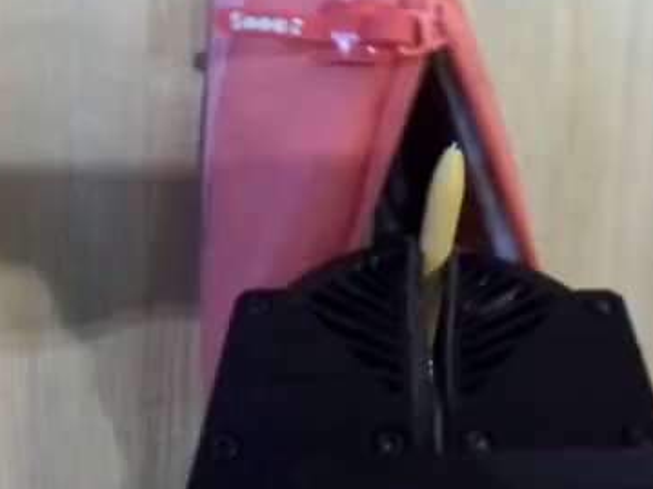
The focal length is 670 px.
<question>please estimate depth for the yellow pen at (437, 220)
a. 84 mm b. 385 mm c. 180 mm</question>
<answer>c</answer>
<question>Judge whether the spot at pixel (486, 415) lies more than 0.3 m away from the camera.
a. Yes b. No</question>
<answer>b</answer>
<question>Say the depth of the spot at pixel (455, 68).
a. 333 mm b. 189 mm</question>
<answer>b</answer>
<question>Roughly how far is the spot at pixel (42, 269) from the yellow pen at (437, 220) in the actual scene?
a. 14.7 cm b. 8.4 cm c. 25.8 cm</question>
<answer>a</answer>
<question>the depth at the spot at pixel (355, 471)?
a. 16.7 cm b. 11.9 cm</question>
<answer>b</answer>
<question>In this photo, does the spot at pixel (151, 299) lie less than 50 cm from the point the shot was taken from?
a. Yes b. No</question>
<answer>a</answer>
